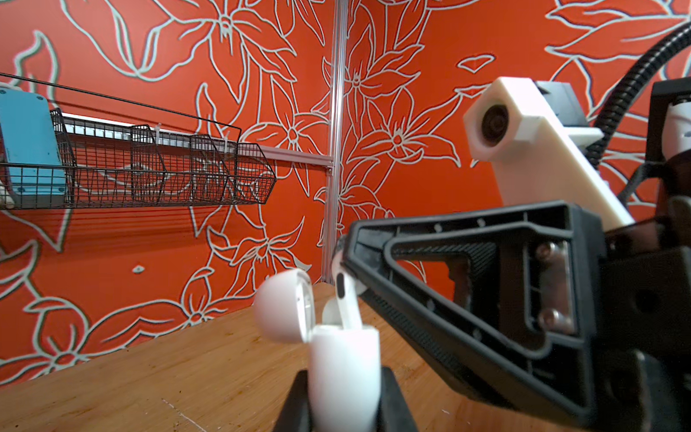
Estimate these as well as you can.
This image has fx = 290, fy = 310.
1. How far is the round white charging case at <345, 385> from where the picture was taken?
0.073 metres
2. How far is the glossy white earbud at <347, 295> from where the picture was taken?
0.094 metres
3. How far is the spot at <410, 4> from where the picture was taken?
0.845 metres
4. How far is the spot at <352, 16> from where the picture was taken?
0.966 metres
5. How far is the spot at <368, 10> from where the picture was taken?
0.928 metres
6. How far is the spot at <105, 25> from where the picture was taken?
0.506 metres
